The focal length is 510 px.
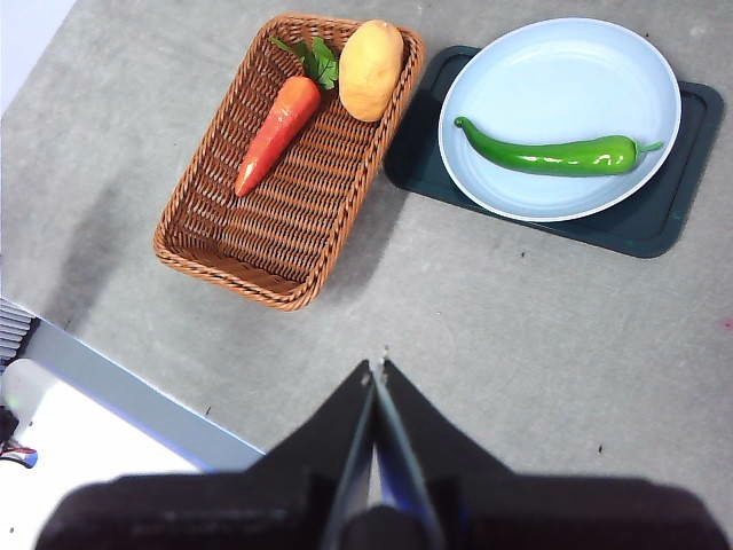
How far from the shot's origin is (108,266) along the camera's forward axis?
0.59 meters

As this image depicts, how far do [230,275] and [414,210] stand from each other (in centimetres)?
18.1

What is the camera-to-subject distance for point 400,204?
0.50 metres

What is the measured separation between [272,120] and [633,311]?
0.37m

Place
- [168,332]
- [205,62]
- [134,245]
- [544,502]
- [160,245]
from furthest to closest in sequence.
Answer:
[205,62] > [134,245] > [168,332] > [160,245] > [544,502]

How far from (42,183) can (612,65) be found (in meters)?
0.68

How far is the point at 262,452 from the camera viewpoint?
46.9 centimetres

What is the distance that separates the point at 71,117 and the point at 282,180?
1.216 feet

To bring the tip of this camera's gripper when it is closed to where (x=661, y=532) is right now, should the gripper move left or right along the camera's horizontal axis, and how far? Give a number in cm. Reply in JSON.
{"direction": "right", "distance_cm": 2.9}

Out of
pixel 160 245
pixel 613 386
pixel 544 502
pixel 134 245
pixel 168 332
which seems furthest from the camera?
pixel 134 245

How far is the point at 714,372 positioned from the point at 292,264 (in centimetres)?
35.8

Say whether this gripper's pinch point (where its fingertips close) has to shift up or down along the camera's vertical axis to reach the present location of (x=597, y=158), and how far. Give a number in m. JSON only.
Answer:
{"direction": "up", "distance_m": 0.119}

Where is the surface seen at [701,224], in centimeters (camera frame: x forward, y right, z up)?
(41.3, 25.9, 3.9)

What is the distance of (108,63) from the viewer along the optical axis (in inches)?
27.91

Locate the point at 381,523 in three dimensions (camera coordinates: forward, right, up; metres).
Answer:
(0.069, 0.001, -0.033)

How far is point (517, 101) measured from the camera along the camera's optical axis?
1.596ft

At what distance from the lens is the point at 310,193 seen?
521mm

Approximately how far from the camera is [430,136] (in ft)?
1.68

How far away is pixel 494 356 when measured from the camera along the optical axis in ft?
1.42

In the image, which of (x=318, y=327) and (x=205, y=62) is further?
(x=205, y=62)

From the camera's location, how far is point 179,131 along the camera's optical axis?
0.63 m

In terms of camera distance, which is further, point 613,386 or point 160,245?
point 160,245

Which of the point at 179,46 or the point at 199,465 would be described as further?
the point at 179,46

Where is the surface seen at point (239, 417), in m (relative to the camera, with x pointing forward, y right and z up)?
(0.486, -0.127, -0.136)

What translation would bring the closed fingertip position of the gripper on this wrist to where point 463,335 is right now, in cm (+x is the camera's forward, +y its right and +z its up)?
(31.2, 7.6, -2.8)

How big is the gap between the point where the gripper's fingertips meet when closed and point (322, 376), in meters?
0.35

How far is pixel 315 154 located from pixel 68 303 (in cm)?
33.6
